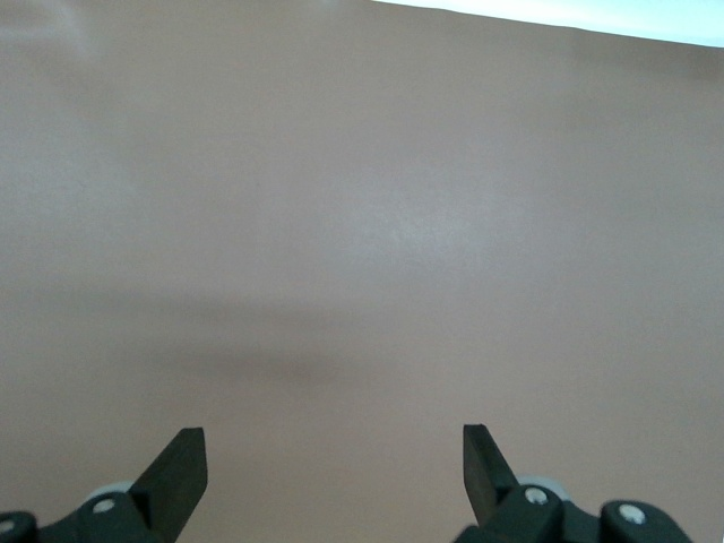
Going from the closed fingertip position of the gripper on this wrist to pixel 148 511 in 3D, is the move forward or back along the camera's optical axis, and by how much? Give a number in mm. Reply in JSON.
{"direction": "back", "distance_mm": 50}

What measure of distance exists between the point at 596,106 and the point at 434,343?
42.3 centimetres

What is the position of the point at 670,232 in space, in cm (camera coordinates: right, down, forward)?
(45.7, -6.1, 64.9)

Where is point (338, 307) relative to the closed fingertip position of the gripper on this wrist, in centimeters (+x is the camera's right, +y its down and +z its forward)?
(-2.7, -1.0, 47.6)

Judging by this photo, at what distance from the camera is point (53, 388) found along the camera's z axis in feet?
2.072

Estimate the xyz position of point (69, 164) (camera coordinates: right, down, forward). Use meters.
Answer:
(-0.424, -0.156, 0.623)

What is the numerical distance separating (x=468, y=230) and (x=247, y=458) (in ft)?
1.540

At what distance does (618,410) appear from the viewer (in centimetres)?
65.6

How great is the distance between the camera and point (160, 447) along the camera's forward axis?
2.092ft

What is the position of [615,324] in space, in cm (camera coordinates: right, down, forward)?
(37.6, 7.6, 65.1)

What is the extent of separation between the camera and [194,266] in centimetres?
63.2

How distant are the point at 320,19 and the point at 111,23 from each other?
0.298 m

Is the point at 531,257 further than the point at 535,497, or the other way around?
the point at 531,257

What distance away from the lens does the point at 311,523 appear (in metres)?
0.650

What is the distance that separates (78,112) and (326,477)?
2.104ft

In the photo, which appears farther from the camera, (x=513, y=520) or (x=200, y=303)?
(x=200, y=303)

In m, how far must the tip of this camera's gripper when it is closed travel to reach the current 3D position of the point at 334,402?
0.499

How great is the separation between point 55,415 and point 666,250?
0.935m

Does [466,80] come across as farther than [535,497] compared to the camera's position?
Yes

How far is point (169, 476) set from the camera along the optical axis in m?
0.121

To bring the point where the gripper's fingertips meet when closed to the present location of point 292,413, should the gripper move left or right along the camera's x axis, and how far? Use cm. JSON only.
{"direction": "left", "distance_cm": 9.6}

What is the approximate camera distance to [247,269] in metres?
0.634

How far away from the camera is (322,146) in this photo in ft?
2.073

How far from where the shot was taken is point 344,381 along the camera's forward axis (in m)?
0.644

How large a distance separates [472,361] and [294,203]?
349 mm
